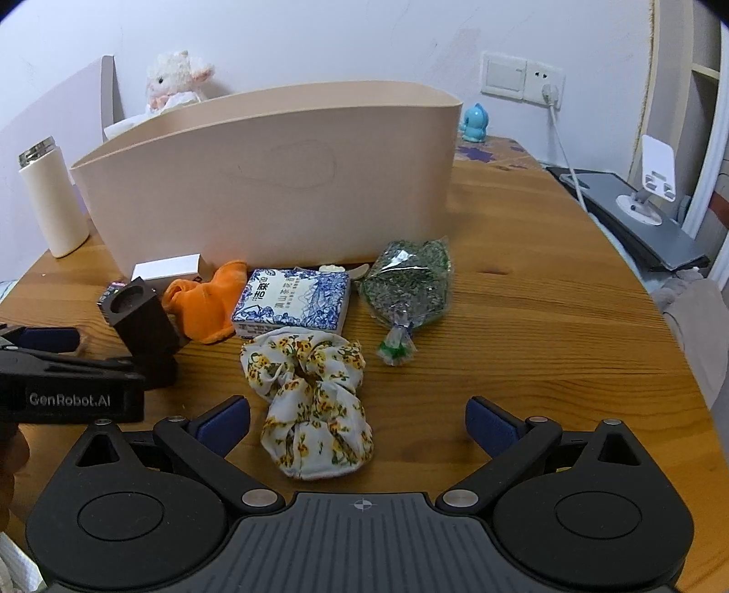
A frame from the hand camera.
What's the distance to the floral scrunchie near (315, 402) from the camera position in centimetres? That's 15.4 centimeters.
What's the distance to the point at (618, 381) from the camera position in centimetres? That's 16.9 centimeters.
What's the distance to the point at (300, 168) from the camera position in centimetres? That's 18.3 centimeters.
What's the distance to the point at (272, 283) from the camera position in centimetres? That's 20.8 centimeters.
